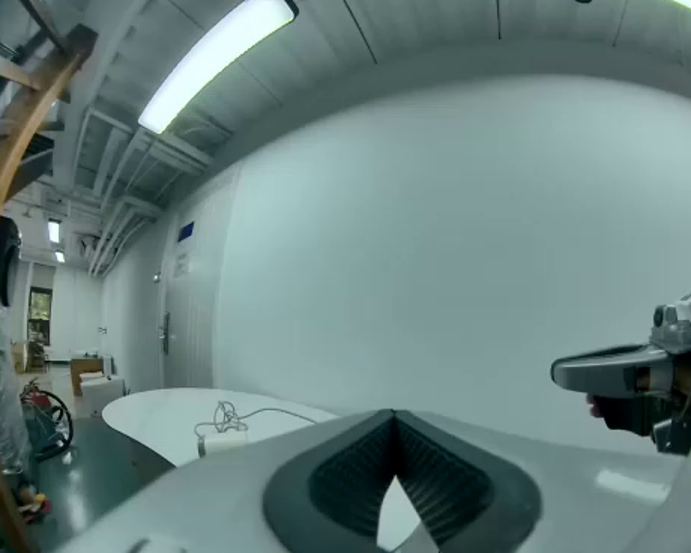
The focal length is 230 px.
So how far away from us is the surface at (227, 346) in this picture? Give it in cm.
112.9 cm

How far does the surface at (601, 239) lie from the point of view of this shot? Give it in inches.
16.4 in

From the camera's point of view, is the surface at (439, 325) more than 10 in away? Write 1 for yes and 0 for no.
1

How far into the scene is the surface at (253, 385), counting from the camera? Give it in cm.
99.0 cm

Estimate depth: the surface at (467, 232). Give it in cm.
64.1 cm

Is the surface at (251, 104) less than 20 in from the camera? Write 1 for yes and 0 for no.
0

